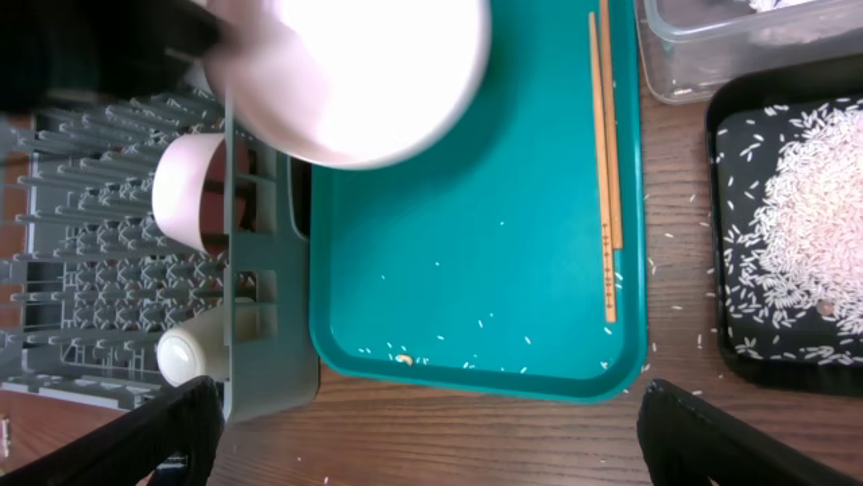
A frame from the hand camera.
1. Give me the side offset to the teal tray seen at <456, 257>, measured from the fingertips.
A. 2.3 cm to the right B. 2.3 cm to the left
A. 2.3 cm to the right
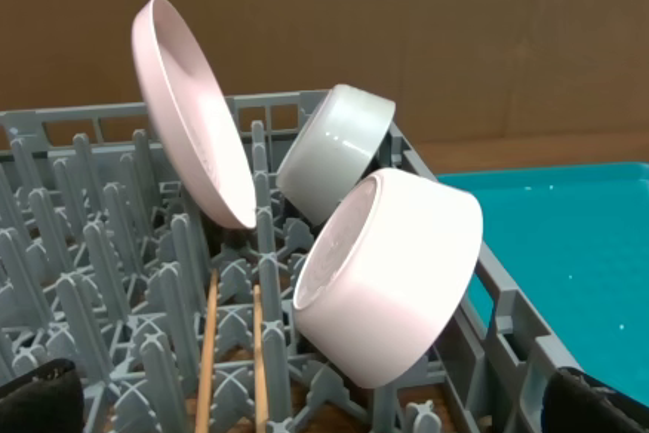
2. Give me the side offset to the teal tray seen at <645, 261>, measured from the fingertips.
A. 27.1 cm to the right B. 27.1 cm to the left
A. 27.1 cm to the right
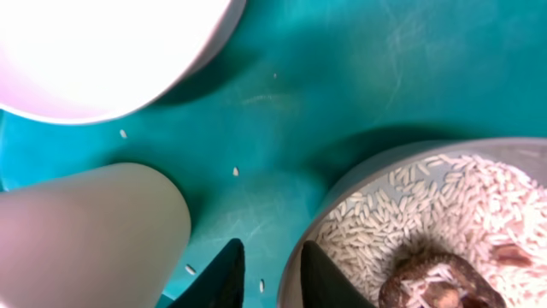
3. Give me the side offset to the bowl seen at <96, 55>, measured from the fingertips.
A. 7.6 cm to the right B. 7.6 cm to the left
B. 7.6 cm to the left
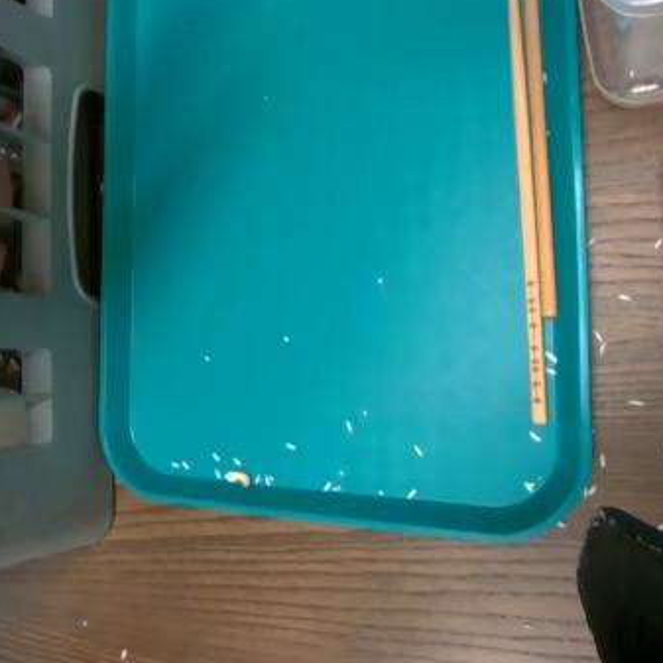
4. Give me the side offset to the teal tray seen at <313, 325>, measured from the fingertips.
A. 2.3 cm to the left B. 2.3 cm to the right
B. 2.3 cm to the right
